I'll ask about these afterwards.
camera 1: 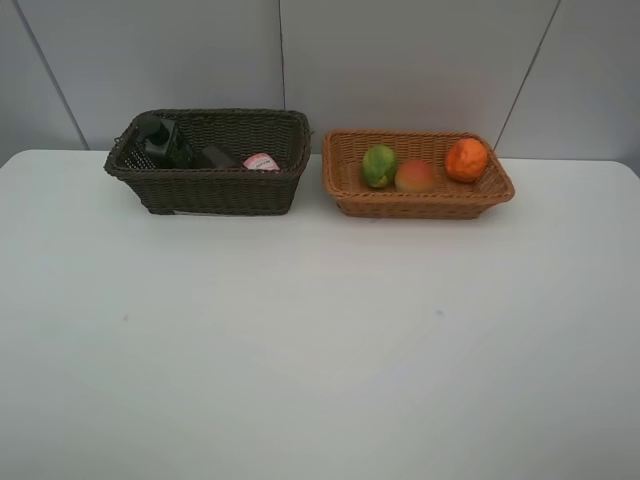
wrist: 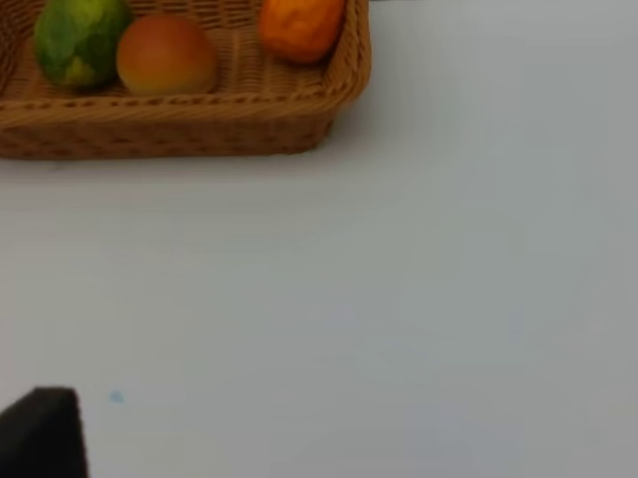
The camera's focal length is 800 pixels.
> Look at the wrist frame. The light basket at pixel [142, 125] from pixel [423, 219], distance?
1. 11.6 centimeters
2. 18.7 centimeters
2
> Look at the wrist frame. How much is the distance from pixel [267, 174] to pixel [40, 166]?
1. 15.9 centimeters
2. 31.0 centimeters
1
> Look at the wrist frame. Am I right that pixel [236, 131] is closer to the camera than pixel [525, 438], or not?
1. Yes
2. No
2
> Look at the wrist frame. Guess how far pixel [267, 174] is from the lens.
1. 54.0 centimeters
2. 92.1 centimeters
1
